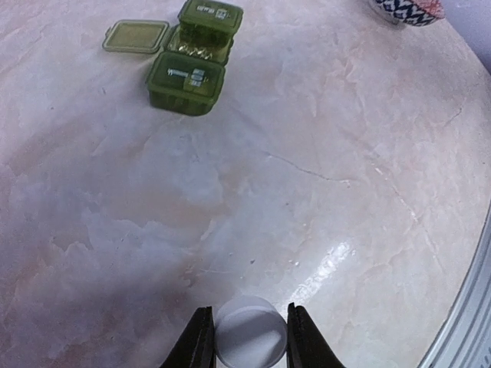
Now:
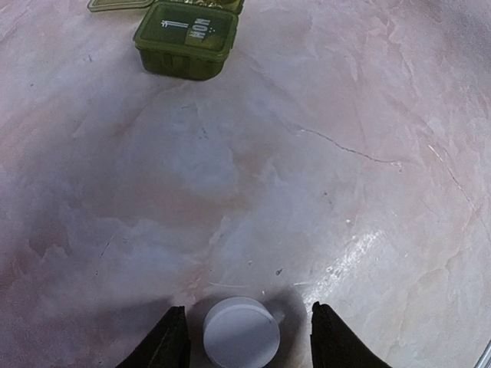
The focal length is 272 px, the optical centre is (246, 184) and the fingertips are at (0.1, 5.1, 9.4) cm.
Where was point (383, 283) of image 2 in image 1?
[335, 273]
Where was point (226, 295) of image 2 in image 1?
[214, 279]
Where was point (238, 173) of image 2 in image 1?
[222, 188]
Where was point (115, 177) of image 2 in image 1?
[128, 189]
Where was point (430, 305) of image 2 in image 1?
[377, 293]
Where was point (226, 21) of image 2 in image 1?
[216, 72]
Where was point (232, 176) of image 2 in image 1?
[218, 190]
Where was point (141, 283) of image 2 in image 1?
[148, 270]
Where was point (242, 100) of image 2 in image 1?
[225, 132]
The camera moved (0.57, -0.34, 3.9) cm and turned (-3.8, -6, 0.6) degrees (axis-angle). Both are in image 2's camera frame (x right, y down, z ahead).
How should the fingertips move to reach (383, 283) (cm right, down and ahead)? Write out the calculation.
Match in image 1: (335, 273)
Lens distortion: too large to triangulate
Estimated depth: about 11.1 cm
Right of the camera: about 6.4 cm
Down from the camera: about 4.7 cm
Offset = (right, down, depth) - fingertips = (6.4, 4.7, 11.1) - (0.1, 5.1, 9.4) = (6.3, -0.4, 1.7) cm
Is that point where the fingertips would close? no
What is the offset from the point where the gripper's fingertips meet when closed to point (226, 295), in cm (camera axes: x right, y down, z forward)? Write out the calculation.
Match in image 1: (214, 279)
Lens distortion: small
Without the rotation = (214, 279) rotated by (3.8, 6, -0.6) degrees = (244, 259)
Shift in y = 259 - 295 = -36 px
Pixels from centre = 259 - 184 = 75 px
Depth = (focal length * move down - pixels from centre * move ahead) / shift = (272 * (-0.34) - 75 * 3.9) / (-36) = (-92.48 - 292.5) / (-36) = -384.98 / (-36) = 10.7 cm
Right of the camera: about -0.8 cm
Down from the camera: about 4.6 cm
Offset = (right, down, depth) - fingertips = (-0.8, 4.6, 10.7) - (0.1, 5.1, 9.4) = (-0.9, -0.5, 1.3) cm
Is that point where the fingertips would close? maybe
